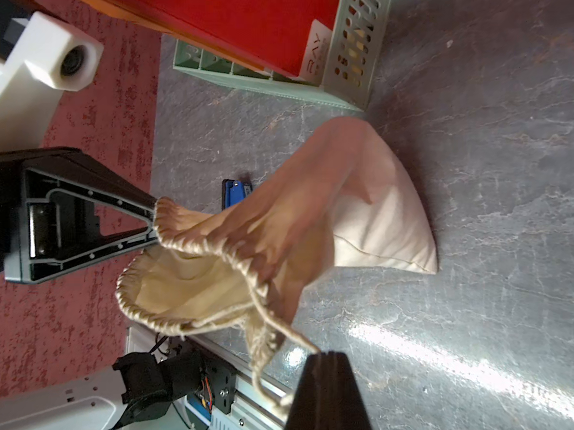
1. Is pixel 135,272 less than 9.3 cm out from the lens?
no
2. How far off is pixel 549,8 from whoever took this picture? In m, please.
0.256 m
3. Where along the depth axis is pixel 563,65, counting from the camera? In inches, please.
9.9 in
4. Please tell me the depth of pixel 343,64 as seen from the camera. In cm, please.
34.0 cm
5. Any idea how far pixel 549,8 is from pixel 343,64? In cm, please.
19.5 cm
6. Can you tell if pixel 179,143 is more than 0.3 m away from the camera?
yes
